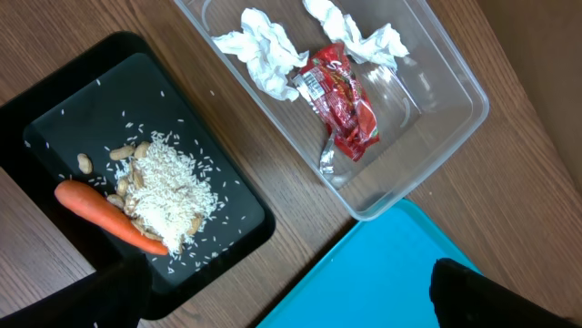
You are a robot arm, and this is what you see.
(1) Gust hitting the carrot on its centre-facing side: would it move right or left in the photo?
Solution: left
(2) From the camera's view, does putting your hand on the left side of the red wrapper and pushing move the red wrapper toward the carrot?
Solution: no
